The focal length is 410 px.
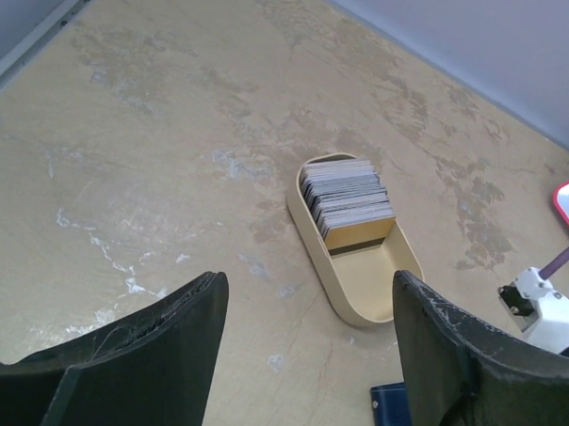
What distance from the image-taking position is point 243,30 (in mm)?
543

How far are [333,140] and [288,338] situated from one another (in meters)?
0.252

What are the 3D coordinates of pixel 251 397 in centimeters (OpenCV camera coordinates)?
(-2.8, 16.6, 36.8)

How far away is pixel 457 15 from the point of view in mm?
609

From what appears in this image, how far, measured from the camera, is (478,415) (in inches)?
2.53

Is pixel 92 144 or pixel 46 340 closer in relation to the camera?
pixel 46 340

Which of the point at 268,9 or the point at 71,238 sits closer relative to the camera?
the point at 71,238

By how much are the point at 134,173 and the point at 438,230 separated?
36.8 cm

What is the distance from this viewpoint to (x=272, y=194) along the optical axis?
458 mm

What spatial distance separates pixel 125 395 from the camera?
0.077m

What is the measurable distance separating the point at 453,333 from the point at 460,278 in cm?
45.3

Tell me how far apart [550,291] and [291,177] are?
0.949 ft

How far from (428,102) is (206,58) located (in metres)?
0.335

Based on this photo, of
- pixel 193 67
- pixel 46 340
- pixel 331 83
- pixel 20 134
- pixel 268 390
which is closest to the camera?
pixel 46 340

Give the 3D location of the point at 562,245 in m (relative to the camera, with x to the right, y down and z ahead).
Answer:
(0.434, 0.052, 0.583)

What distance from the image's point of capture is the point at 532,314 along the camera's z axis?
27.8cm

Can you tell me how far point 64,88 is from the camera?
431mm

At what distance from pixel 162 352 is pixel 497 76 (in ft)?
2.467

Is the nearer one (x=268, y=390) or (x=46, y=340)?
(x=46, y=340)

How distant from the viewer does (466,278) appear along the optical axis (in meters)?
0.497

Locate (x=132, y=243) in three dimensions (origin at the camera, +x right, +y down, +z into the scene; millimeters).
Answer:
(-139, 28, 391)

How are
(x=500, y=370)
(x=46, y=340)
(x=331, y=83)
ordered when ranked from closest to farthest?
(x=500, y=370) < (x=46, y=340) < (x=331, y=83)

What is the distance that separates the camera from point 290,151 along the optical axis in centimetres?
48.8
